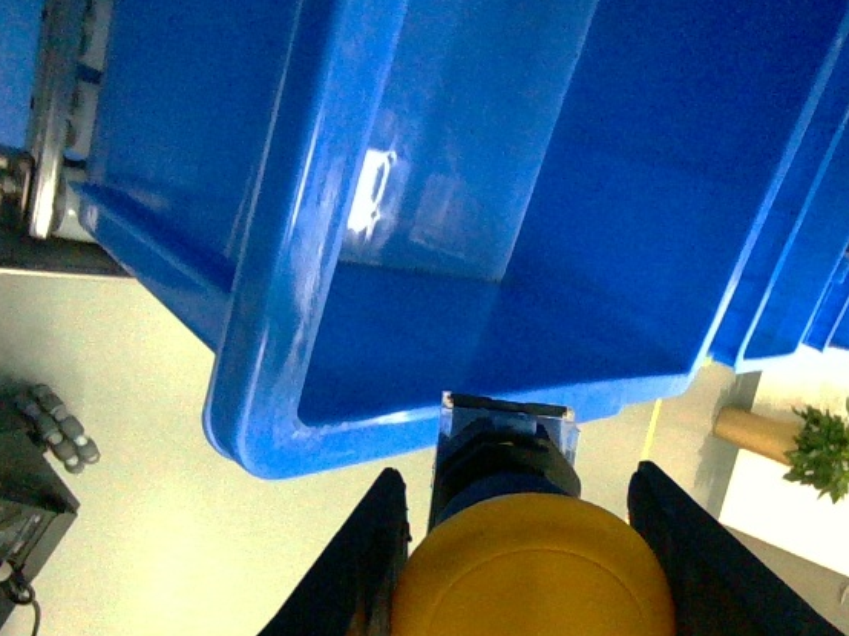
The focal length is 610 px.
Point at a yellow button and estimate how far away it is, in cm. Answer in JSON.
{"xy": [532, 601], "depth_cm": 7.5}
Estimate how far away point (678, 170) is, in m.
0.402
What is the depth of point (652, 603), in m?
0.076
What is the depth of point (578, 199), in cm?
45.6
